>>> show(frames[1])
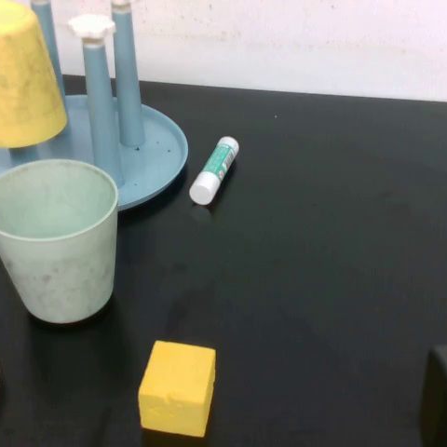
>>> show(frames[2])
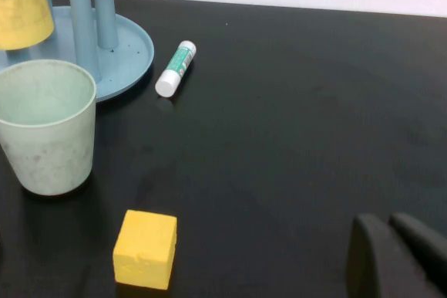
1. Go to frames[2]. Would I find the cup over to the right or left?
left
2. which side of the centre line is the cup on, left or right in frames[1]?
left
